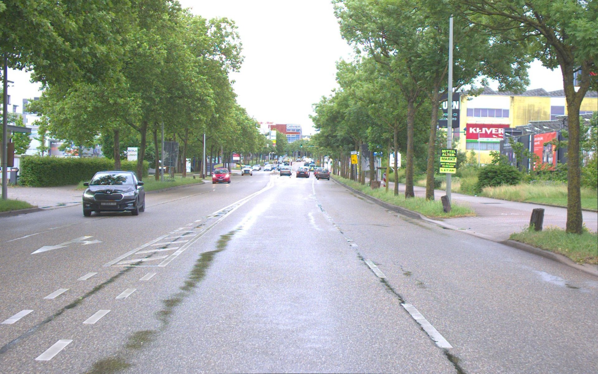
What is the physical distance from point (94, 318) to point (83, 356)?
83.2 inches

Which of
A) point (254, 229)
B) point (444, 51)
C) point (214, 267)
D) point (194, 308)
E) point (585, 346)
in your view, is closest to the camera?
point (585, 346)

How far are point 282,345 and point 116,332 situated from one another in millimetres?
1639

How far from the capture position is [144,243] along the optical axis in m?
21.0

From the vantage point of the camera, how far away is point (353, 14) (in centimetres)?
4127

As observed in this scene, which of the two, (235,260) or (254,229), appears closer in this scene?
(235,260)

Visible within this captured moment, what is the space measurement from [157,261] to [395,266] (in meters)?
3.78

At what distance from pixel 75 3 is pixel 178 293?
16.3m

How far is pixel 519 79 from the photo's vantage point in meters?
42.9

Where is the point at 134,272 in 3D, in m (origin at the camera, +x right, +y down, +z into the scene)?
(-2.34, 1.27, 15.29)

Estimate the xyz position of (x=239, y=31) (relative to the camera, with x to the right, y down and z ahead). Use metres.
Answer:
(-3.94, -10.38, 73.56)

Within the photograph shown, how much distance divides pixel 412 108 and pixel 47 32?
30.0m

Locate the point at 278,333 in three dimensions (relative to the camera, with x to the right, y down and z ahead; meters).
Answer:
(-0.17, 1.39, 9.95)

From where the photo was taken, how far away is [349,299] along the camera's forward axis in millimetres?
12789

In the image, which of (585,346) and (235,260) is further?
(235,260)

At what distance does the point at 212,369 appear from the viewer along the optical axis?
26.6 feet

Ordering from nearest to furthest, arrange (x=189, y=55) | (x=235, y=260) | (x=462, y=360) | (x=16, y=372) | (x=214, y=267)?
1. (x=16, y=372)
2. (x=462, y=360)
3. (x=214, y=267)
4. (x=235, y=260)
5. (x=189, y=55)

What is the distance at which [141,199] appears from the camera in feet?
112

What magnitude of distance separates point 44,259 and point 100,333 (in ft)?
25.9

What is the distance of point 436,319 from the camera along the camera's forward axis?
36.5 feet

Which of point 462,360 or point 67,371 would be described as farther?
point 462,360

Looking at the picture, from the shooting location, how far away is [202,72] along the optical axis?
209ft

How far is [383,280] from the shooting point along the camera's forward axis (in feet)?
49.2
